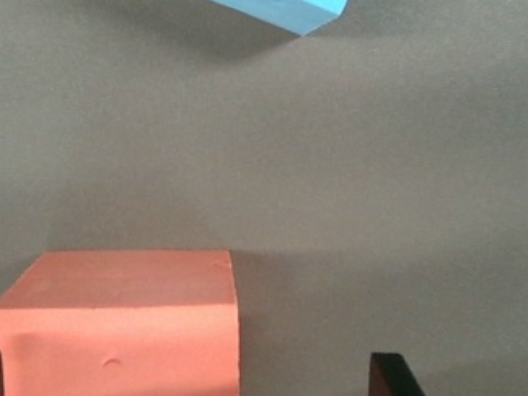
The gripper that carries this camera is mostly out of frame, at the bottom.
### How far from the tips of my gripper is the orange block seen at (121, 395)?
Approx. 1.8 centimetres.

